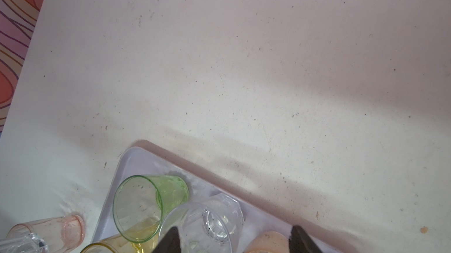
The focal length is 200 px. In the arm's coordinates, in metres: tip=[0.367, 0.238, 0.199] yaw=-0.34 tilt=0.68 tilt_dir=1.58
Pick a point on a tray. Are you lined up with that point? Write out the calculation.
Tray: at (139, 161)
Where the gripper would land, going straight down: (270, 188)
Offset right in the image ≈ -0.222 m
Offset up in the image ≈ 0.033 m
Image right, in the arm's axes = (cos(yaw), sin(yaw)) = (cos(-0.34), sin(-0.34)) = (0.943, -0.333)
Image up, in the arm's axes = (-sin(yaw), cos(yaw)) = (0.333, 0.943)
Move = offset right * image right + offset up * image up = -0.222 * (0.943, -0.333) + 0.033 * (0.333, 0.943) = (-0.198, 0.105) m
Goal = tip + move = (0.367, 0.238) + (-0.198, 0.105) = (0.169, 0.343) m
Length of the move = sqrt((-0.198)^2 + 0.105^2) = 0.224 m
Lined up (within 0.02 m)? 0.224 >= 0.02, so no
